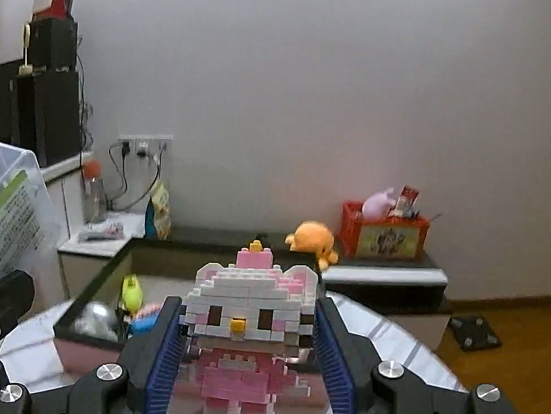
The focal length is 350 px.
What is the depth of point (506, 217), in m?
1.364
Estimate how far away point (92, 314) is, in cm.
32.5
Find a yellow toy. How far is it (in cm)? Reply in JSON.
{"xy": [310, 236], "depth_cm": 116.2}
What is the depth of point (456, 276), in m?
1.482
